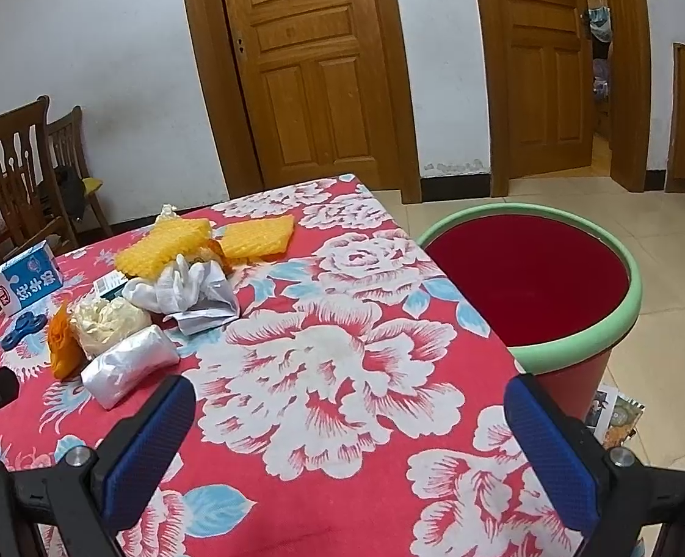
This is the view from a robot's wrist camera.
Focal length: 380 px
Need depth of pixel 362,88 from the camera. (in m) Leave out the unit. 1.74
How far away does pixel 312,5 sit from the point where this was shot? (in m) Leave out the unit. 1.53
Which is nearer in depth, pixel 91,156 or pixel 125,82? pixel 125,82
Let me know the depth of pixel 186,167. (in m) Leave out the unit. 1.85
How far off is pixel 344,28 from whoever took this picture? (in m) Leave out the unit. 1.58
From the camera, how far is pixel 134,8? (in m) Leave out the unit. 1.35
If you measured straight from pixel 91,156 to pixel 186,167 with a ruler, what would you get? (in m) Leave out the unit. 0.70
